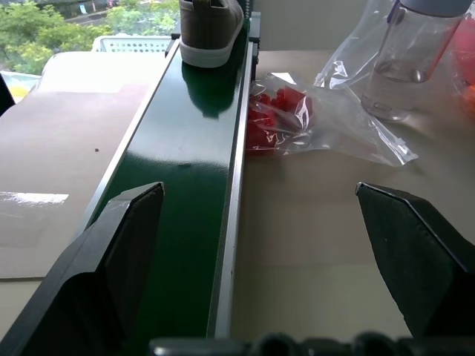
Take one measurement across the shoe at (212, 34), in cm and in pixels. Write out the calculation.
True size ≈ 5.6 cm
Edges: (181, 34), (237, 34)
Apparent size = 237 - 181 = 56 px
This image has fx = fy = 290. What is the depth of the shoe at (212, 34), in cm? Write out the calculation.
Distance = focal length · true size / apparent size = 290 · 5.6 / 56 = 29.0 cm
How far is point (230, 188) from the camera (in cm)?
18.3
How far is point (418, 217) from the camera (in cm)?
7.1
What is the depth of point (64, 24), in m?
1.099
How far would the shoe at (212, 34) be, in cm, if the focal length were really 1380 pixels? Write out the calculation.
Distance = focal length · true size / apparent size = 1380 · 5.6 / 56 = 138.0 cm
